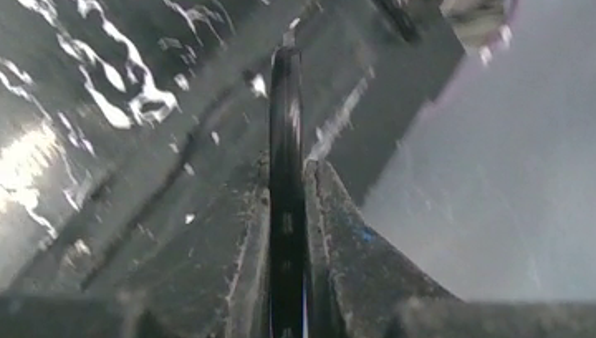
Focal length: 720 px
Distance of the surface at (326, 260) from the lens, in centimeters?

9.0 centimeters.

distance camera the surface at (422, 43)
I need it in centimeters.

55.2 centimeters.

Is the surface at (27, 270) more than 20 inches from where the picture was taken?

No.

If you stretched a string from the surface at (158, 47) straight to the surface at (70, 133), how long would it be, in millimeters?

72 millimeters.

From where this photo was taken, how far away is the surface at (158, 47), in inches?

16.0 inches.

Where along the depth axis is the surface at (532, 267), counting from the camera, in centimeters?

62.6 centimeters.

